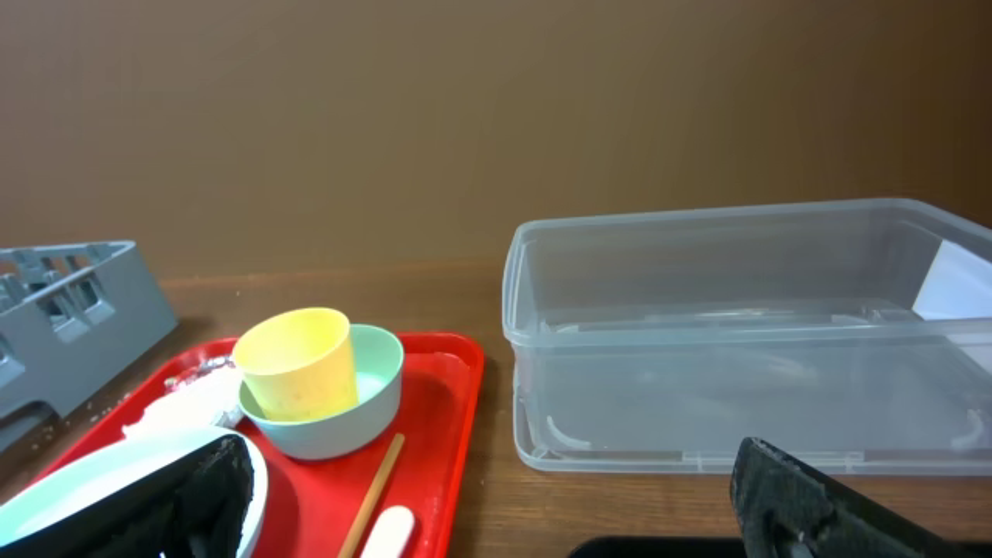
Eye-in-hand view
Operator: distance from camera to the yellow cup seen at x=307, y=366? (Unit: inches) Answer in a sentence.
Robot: In camera coordinates, the yellow cup seen at x=307, y=366 has a depth of 12 in.
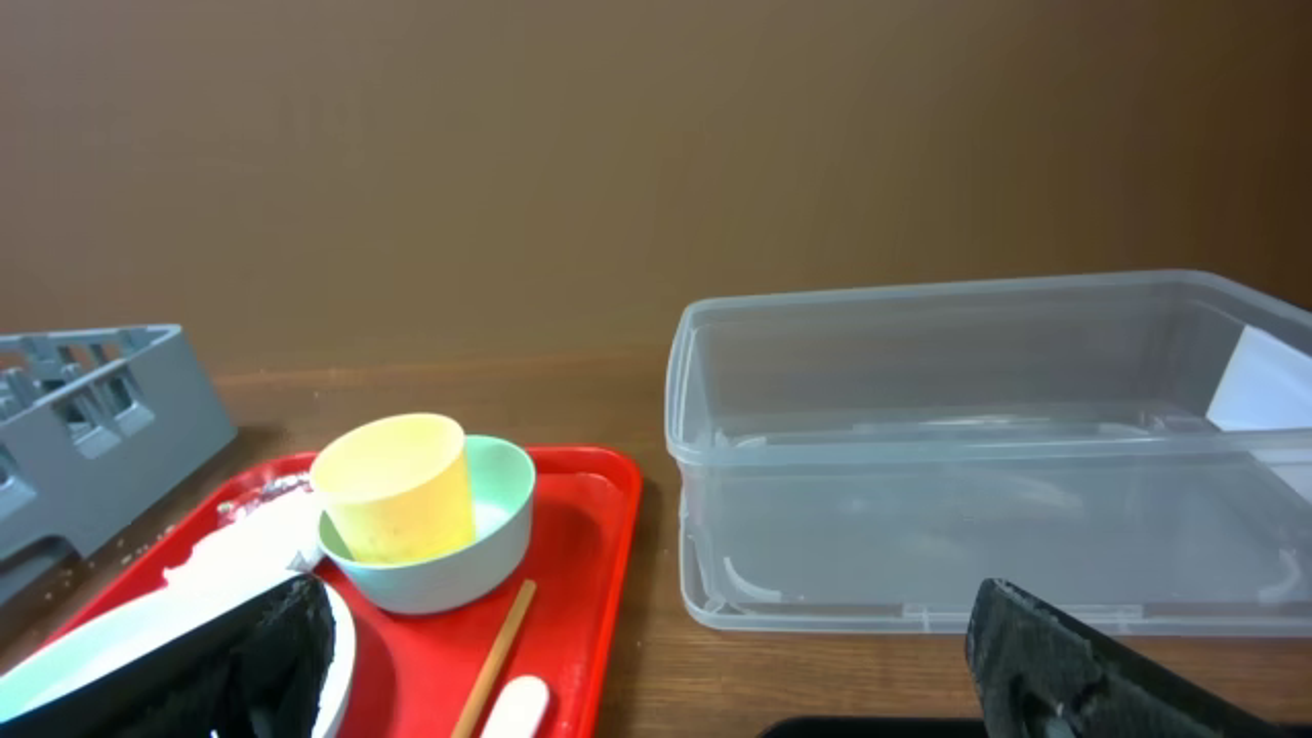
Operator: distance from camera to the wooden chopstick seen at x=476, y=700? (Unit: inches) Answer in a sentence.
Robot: In camera coordinates, the wooden chopstick seen at x=476, y=700 has a depth of 12 in.
